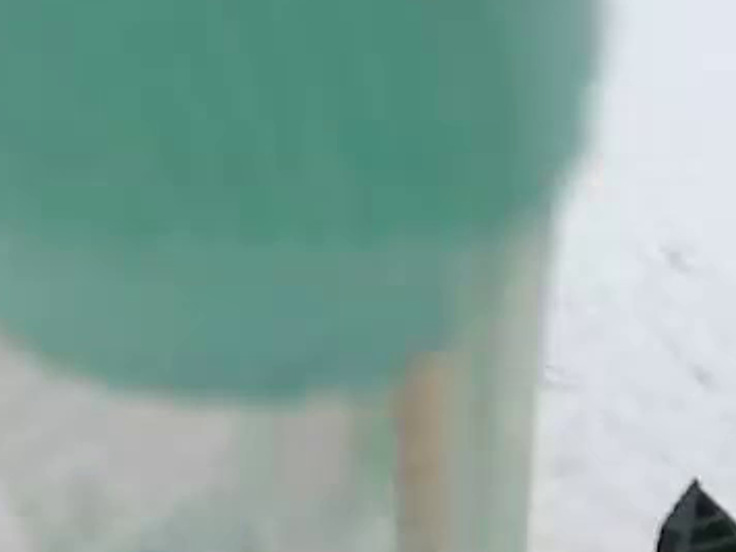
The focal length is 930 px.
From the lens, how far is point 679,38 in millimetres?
398

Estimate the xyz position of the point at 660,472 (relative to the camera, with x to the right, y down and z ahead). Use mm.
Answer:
(77, 52, 251)

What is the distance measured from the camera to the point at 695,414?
26.2 centimetres

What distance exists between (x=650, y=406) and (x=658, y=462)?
19 mm

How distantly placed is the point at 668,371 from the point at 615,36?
186 mm

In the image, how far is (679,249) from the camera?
0.310 meters

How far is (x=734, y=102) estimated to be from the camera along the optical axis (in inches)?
14.16

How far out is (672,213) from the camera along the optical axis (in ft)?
1.058

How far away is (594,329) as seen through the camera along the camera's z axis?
29.1cm

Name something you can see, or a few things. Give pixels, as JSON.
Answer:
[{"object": "pouch", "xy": [162, 92]}, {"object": "thin tan stick", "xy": [420, 526]}]

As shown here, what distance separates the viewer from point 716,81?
0.371 meters

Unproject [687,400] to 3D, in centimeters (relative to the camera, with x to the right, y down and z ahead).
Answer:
(8.9, 3.5, 26.5)

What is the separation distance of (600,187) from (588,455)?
117mm

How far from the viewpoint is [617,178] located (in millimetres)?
341

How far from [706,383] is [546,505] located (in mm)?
61
